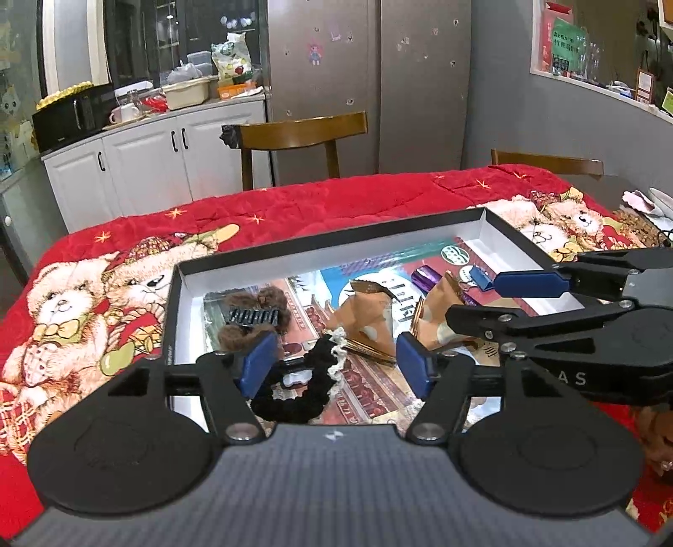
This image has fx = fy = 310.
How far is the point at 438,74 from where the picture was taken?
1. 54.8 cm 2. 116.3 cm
2.
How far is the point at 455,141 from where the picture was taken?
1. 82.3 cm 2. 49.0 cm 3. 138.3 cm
3.
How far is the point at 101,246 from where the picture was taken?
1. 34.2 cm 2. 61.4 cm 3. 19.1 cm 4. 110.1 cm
1.
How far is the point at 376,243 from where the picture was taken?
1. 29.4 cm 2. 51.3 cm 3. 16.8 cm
1.
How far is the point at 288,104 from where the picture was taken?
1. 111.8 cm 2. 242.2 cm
1.
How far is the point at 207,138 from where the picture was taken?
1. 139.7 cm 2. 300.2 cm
1.
